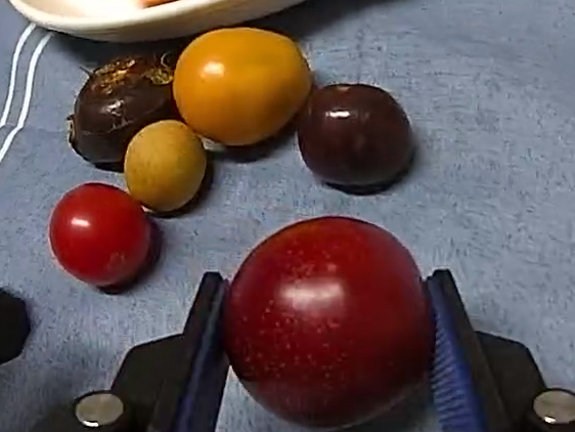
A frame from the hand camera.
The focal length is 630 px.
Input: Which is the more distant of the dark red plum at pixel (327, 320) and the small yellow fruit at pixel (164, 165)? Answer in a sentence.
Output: When the dark red plum at pixel (327, 320) and the small yellow fruit at pixel (164, 165) are compared by camera distance, the farther is the small yellow fruit.
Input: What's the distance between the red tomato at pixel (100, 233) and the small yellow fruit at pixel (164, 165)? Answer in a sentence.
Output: The distance of the red tomato from the small yellow fruit at pixel (164, 165) is about 29 millimetres.
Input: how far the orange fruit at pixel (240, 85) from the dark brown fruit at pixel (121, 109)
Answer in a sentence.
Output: A straight line from the orange fruit at pixel (240, 85) to the dark brown fruit at pixel (121, 109) would be 46 millimetres long.
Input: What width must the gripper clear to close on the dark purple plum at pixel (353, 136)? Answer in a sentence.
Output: The dark purple plum at pixel (353, 136) has a width of 32 millimetres.
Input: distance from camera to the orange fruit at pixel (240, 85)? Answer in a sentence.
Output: The camera is separated from the orange fruit at pixel (240, 85) by 181 millimetres.
